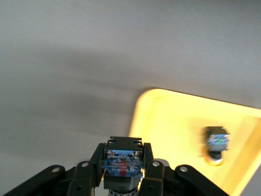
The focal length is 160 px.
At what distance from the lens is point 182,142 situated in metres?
0.336

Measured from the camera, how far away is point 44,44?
0.951ft

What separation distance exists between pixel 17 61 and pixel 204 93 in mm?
367

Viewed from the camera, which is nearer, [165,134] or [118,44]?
[118,44]

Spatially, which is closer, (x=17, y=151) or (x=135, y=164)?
(x=135, y=164)

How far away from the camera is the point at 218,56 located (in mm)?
269

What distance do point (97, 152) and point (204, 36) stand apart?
0.805 feet

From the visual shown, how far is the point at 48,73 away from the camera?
31.0 centimetres

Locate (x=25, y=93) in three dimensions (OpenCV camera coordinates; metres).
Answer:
(-0.225, -0.010, 0.331)

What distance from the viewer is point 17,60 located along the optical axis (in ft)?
1.002

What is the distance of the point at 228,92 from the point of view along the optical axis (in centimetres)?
29.0

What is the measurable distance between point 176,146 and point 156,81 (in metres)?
0.152

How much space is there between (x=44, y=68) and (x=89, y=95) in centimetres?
10.1

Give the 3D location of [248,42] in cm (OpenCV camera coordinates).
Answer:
(19.2, -9.3, 25.8)

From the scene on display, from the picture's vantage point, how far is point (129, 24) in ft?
0.867

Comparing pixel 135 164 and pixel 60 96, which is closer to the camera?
pixel 135 164

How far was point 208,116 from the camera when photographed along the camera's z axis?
309 millimetres
